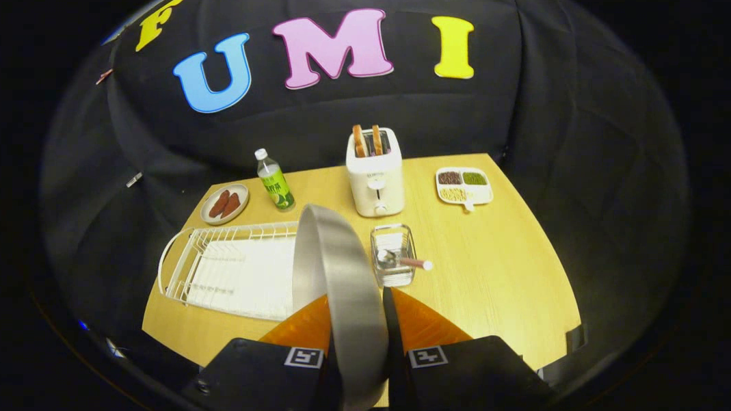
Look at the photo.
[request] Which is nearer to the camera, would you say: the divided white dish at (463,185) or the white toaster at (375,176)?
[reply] The white toaster sits closer.
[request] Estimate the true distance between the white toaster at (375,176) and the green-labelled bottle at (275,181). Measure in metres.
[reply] Close to 0.255m.
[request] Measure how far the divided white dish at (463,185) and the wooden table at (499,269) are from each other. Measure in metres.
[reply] 0.278m or so.
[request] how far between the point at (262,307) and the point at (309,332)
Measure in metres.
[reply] Roughly 0.376m in a straight line.
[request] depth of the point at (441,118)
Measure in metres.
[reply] 0.710m or so.
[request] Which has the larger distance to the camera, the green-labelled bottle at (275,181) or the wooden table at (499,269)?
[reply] The green-labelled bottle is more distant.
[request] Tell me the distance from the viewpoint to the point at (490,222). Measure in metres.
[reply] That's 0.469m.
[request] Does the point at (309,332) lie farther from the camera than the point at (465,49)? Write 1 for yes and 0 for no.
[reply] 0
